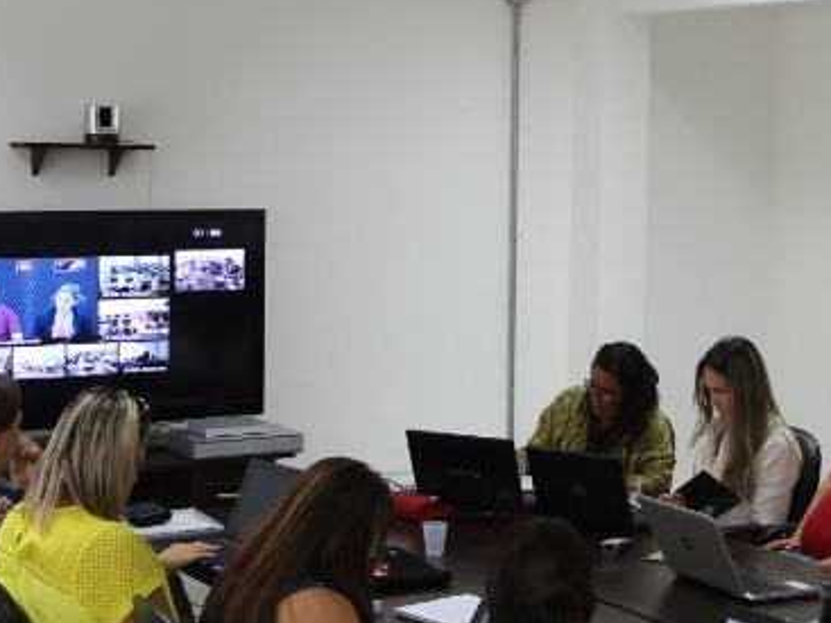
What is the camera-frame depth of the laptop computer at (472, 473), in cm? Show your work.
Opposite edges: (412, 473), (520, 473)
Physical span across the view ≈ 32.5 cm
Apparent span = 520 - 412 = 108 px
Focal length ≈ 1930 px
Distance from the camera = focal length * physical span / apparent span = 1930 * 32.5 / 108 = 580.8 cm
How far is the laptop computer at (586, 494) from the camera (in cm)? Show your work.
Opposite edges: (532, 494), (630, 494)
Physical span across the view ≈ 28.0 cm
Apparent span = 630 - 532 = 98 px
Distance from the camera = focal length * physical span / apparent span = 1930 * 28.0 / 98 = 551.4 cm
